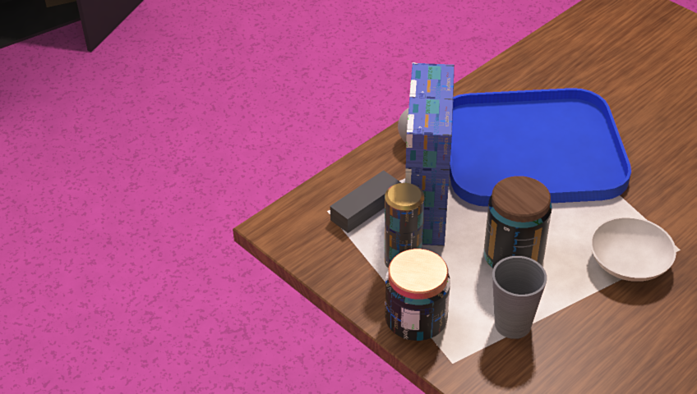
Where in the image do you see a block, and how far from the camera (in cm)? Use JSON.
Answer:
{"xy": [362, 202], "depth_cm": 162.9}

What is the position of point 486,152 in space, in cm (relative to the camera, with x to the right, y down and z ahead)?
(21.6, -7.0, 174.3)

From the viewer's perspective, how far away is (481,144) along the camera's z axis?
175.6 cm

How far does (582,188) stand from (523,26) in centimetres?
176.3

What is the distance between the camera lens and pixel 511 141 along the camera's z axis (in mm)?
1761

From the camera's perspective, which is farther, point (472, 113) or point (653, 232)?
point (472, 113)

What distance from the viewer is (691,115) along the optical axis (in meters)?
1.806

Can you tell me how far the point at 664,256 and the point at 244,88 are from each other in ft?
5.940

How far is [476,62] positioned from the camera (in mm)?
3236

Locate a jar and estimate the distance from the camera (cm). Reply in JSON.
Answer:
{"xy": [517, 220], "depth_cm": 148.1}

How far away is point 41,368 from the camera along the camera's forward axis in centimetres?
246.2

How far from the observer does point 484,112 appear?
1.813 meters

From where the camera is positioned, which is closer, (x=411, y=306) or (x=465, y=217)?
(x=411, y=306)

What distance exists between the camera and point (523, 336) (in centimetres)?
148.1

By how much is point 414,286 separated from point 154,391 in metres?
1.158

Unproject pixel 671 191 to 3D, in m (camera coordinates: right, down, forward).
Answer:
(0.488, -0.008, 1.678)

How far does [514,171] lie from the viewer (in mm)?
1710

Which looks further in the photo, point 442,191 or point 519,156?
point 519,156

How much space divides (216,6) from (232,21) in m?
0.097
